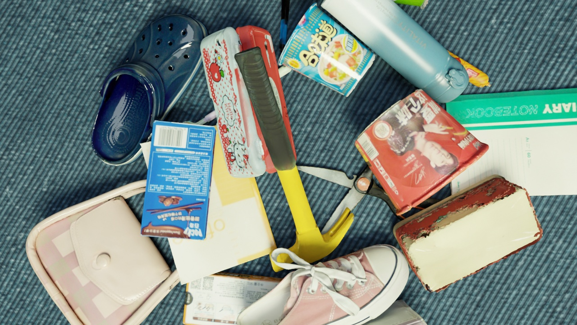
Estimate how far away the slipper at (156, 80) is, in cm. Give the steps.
Opposite edges: (193, 18), (97, 156)
Physical span across the line of sight: about 24.4 cm
Span in pixels = sqrt((193 - 97)^2 + (156 - 18)^2) = 168 px
Focal length: about 410 px
Depth = focal length * physical span / span in pixels = 410 * 24.4 / 168 = 59.5 cm
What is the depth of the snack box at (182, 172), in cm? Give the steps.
Opposite edges: (184, 123), (172, 237)
Physical span across the line of sight: about 15.7 cm
Span in pixels = sqrt((184 - 172)^2 + (237 - 123)^2) = 115 px
Depth = focal length * physical span / span in pixels = 410 * 15.7 / 115 = 56.0 cm
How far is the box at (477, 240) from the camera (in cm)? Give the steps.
Opposite edges: (408, 262), (531, 200)
Physical span across the line of sight: about 17.9 cm
Span in pixels = sqrt((531 - 408)^2 + (262 - 200)^2) = 138 px
Depth = focal length * physical span / span in pixels = 410 * 17.9 / 138 = 53.2 cm
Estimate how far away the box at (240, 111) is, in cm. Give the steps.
Opposite edges: (228, 27), (262, 174)
Physical span across the line of sight: about 21.2 cm
Span in pixels = sqrt((262 - 228)^2 + (174 - 27)^2) = 151 px
Depth = focal length * physical span / span in pixels = 410 * 21.2 / 151 = 57.6 cm
